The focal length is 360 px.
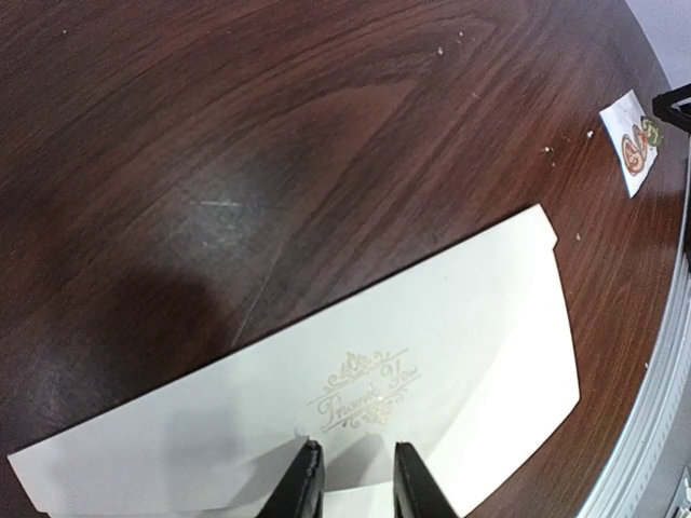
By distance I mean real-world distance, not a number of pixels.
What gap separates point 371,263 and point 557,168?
0.123 metres

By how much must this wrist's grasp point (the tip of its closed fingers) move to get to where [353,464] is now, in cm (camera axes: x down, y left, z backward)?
(1.1, 0.1, -1.4)

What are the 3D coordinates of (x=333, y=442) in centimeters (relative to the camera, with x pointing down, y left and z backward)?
(5.4, 0.7, -10.6)

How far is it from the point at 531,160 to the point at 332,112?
10.2cm

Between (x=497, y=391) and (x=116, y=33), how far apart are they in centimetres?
19.4

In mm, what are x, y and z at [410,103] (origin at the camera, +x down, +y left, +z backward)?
(-63, -21, -126)

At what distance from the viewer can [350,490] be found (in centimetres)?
10.6

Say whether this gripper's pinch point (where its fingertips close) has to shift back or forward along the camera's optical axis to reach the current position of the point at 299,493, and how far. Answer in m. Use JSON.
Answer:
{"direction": "back", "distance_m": 0.027}

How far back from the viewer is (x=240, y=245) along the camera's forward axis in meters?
0.099

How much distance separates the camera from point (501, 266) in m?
0.141

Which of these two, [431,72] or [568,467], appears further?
[568,467]

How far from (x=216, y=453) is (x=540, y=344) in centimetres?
14.1

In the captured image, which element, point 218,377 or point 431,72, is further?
point 431,72

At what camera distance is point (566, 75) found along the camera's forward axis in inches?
7.19

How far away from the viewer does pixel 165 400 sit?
0.087m

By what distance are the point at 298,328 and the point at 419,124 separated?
0.085 meters

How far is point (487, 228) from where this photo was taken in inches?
5.49

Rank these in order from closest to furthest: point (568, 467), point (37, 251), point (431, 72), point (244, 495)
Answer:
point (37, 251), point (244, 495), point (431, 72), point (568, 467)

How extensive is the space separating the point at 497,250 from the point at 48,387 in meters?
0.163

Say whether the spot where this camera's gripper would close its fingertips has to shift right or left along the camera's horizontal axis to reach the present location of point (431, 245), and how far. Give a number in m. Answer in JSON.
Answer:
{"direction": "right", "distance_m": 0.026}

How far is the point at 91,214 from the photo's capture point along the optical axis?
0.264ft

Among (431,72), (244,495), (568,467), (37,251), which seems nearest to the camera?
(37,251)

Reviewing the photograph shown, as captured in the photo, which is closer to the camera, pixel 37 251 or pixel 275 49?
pixel 37 251

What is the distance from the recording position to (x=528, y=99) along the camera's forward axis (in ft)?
0.524

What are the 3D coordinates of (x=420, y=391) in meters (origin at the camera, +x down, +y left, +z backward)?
(0.043, -0.023, -0.122)

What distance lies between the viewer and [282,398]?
0.332ft

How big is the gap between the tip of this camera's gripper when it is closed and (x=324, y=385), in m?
0.025
